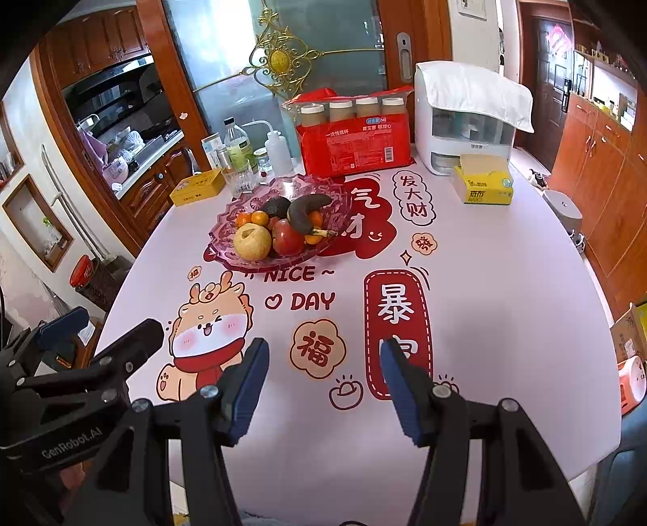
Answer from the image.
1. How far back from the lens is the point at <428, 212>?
Roughly 47.4 cm.
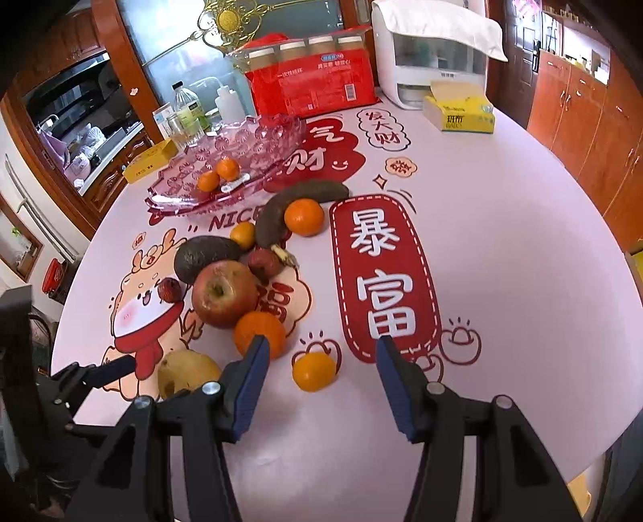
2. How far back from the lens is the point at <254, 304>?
Roughly 22.0 cm.
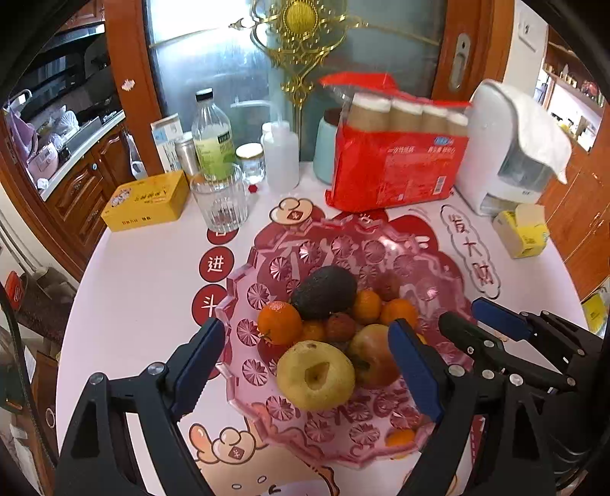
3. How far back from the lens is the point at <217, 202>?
Roughly 32.1 cm.
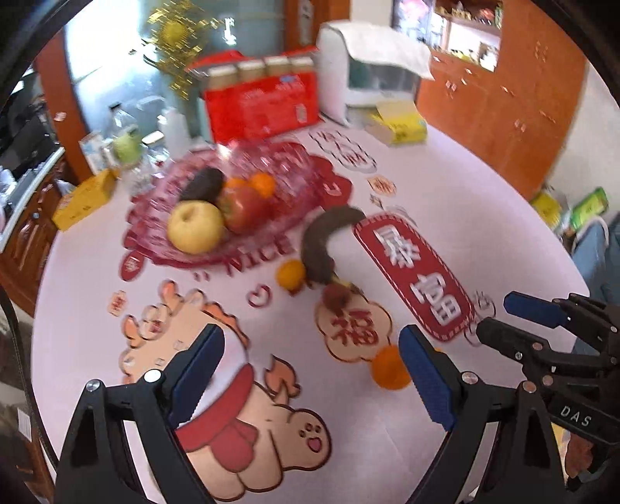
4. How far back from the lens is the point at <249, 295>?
Roughly 27.1 cm.
